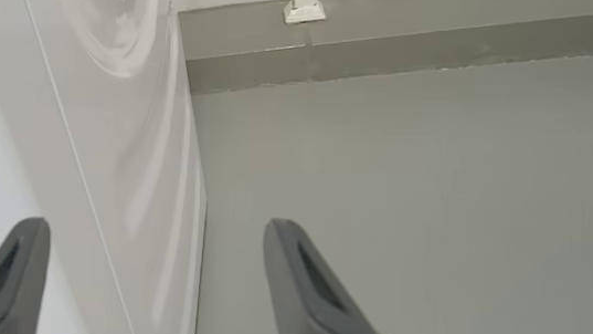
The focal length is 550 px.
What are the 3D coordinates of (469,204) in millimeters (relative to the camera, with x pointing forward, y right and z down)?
(774, 212, 49)

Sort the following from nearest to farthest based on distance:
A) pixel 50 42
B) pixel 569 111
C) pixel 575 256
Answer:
pixel 50 42 < pixel 575 256 < pixel 569 111

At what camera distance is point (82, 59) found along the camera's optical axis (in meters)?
0.269

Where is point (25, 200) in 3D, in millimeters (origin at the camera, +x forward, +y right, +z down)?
(198, -107, 13)

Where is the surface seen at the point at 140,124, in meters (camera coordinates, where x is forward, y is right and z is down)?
(0.392, -0.114, -0.032)

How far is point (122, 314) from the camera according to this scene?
30.8cm

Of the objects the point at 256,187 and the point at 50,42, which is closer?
the point at 50,42

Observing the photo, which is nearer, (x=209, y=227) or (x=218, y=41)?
(x=209, y=227)

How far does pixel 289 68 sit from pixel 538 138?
0.410 m

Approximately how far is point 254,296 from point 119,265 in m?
0.349

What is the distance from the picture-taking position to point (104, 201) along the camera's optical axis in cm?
28.6

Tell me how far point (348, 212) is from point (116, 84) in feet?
1.575

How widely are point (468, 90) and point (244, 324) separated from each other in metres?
0.606

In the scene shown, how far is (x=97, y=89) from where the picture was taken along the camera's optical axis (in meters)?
0.289

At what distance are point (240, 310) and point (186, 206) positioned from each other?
139 millimetres

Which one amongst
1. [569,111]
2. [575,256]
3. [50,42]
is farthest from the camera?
[569,111]

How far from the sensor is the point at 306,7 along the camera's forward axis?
111.9 cm

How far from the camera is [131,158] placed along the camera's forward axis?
356mm

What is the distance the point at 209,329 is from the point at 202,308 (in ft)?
0.100

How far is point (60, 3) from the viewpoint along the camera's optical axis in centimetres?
24.1

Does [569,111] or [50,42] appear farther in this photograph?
[569,111]

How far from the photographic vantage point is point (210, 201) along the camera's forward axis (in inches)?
30.96

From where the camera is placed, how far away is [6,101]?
0.182 m
